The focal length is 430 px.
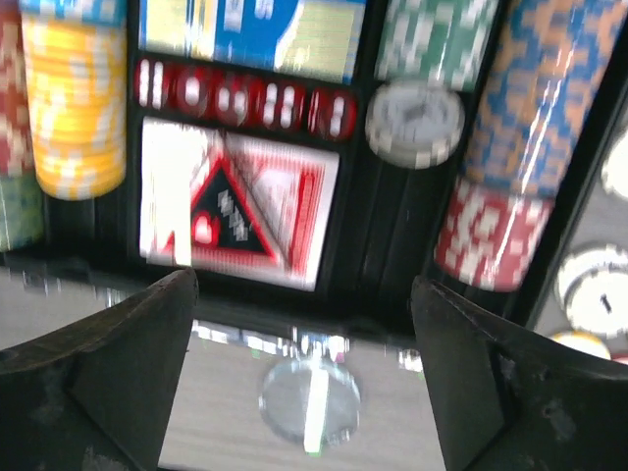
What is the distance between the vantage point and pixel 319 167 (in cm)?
18.9

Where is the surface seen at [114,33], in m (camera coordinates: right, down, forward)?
(-0.081, -0.081, 0.169)

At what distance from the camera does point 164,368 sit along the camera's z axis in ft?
0.397

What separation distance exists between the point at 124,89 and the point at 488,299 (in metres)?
0.195

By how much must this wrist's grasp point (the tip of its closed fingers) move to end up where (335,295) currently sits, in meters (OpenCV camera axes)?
(0.015, 0.013, 0.064)

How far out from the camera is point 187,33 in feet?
0.563

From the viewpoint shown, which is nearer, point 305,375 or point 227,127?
point 227,127

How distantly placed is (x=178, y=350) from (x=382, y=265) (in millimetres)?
112

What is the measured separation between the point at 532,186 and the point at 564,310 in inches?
4.02

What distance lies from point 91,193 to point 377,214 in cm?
13.0

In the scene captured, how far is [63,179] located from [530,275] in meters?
0.212

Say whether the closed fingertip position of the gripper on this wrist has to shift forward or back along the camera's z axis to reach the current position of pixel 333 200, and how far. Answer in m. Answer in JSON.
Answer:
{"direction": "forward", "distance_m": 0.045}

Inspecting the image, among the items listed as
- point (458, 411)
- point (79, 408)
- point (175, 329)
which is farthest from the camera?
point (175, 329)

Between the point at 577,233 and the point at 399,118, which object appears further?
the point at 577,233

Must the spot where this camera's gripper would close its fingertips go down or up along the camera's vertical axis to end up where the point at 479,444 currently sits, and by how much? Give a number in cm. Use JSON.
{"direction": "down", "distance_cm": 2.8}

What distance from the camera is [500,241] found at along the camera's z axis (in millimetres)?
171

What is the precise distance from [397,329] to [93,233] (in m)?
0.169

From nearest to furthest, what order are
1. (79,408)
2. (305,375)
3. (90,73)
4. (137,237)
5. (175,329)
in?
(79,408) → (175,329) → (90,73) → (137,237) → (305,375)

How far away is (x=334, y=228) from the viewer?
7.83 inches

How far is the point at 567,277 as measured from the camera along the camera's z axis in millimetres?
219

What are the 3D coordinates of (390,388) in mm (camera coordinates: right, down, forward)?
(46, 93, 259)

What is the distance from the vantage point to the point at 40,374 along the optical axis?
2.58 inches

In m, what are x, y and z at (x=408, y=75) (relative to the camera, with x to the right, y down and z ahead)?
(0.034, -0.058, 0.155)

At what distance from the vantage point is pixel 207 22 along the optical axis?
169 mm

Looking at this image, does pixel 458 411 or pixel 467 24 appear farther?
pixel 467 24

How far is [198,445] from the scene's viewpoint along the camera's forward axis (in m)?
0.292

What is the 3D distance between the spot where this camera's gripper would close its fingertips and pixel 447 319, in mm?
55
